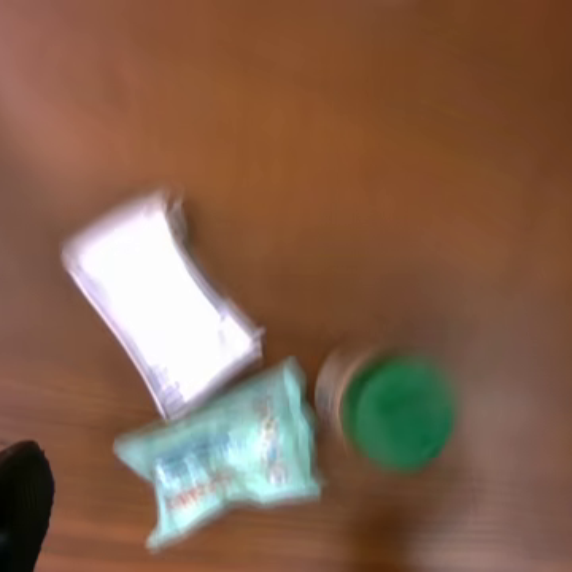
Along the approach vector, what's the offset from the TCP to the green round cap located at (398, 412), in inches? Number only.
6.5
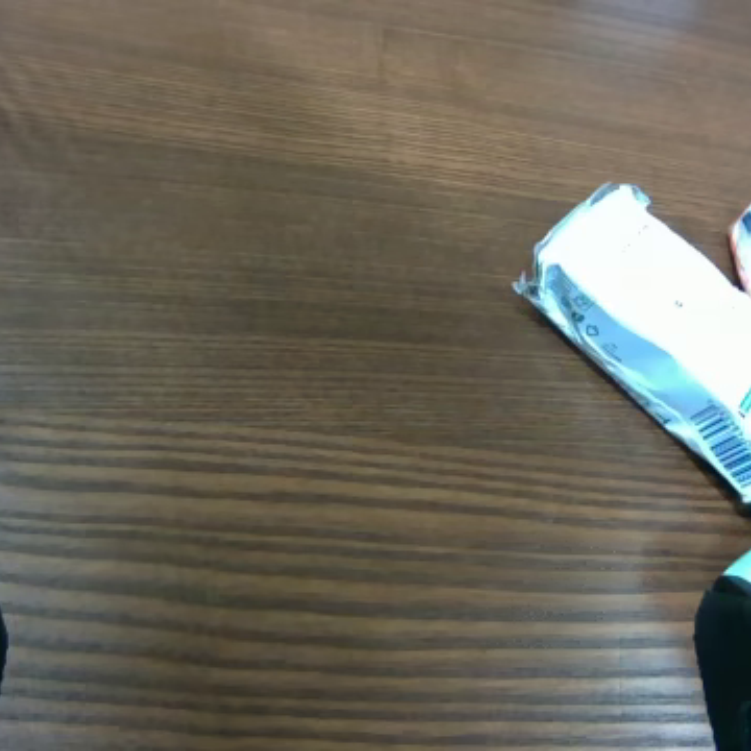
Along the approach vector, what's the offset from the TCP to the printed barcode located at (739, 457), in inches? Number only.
4.9
